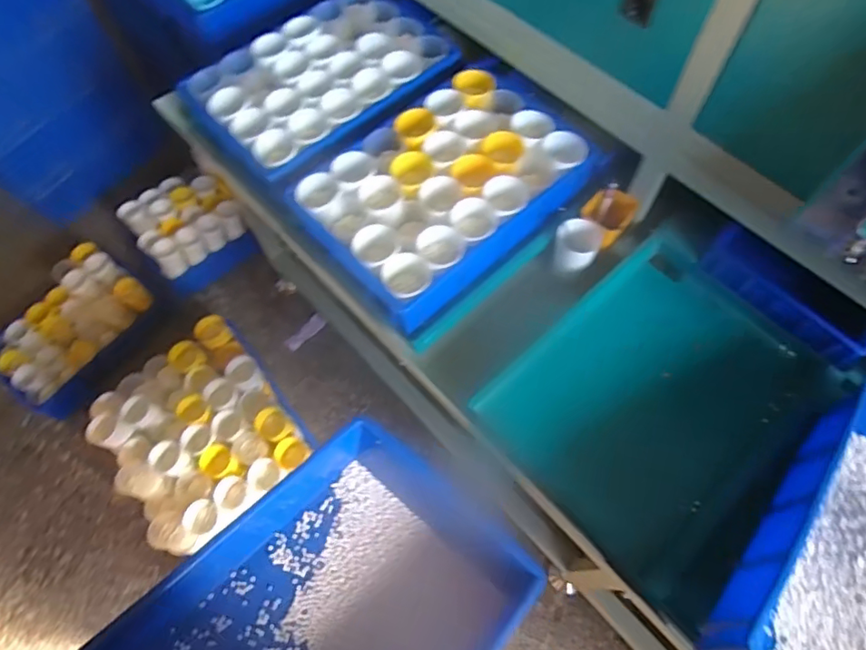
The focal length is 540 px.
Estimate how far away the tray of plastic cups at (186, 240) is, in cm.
146.6
